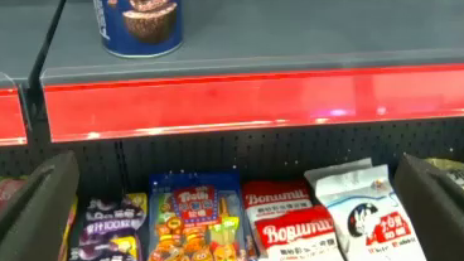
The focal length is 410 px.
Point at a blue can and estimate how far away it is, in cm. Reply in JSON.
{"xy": [136, 3], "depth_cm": 28.6}
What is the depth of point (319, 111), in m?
0.313
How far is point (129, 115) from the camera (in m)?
0.300
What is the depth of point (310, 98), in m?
0.310
